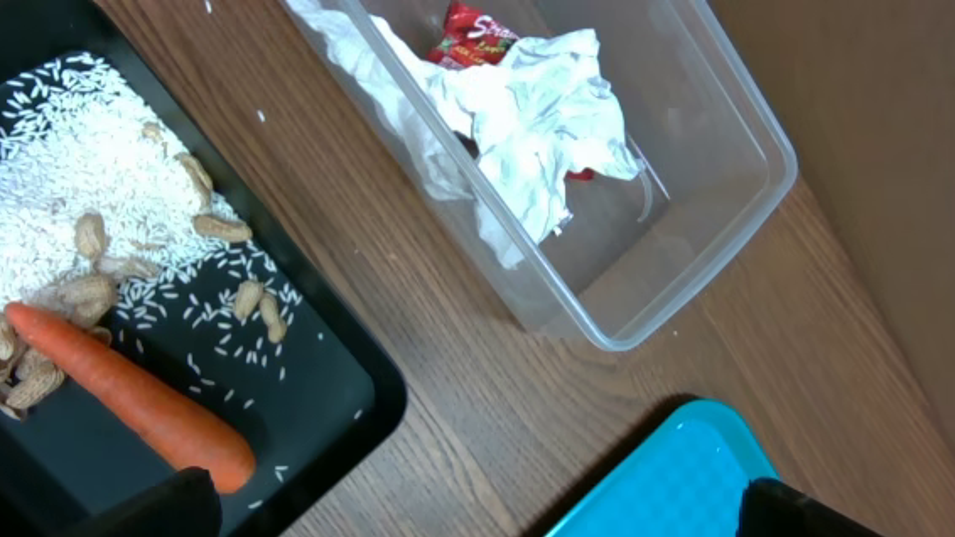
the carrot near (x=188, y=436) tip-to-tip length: 14 cm
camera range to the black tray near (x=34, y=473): 26 cm
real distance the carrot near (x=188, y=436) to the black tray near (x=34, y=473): 8 cm
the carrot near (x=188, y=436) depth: 26 cm
